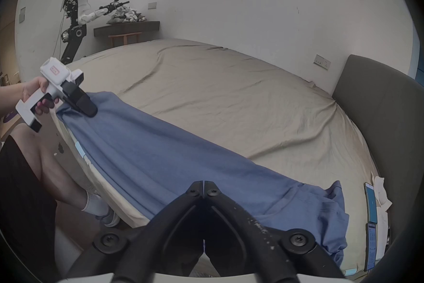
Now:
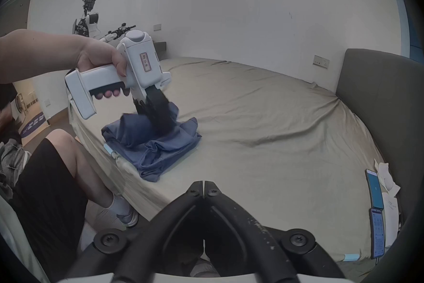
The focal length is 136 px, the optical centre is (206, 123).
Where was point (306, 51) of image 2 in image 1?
[309, 49]
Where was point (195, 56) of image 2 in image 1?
[189, 39]
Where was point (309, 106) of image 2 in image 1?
[312, 107]
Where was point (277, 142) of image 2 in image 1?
[288, 149]
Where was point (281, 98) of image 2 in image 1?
[284, 95]
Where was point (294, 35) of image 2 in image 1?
[299, 30]
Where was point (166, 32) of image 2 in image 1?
[161, 11]
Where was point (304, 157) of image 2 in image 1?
[315, 168]
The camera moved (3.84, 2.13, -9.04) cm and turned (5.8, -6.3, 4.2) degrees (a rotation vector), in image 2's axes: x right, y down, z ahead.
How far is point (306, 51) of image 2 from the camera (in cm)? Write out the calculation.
Same point in image 1: (309, 49)
Lens distortion: too large to triangulate
Depth by eye ~ 98.9 cm
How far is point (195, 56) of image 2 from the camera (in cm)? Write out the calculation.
Same point in image 1: (189, 39)
Lens distortion: too large to triangulate
Depth by eye ~ 165.6 cm
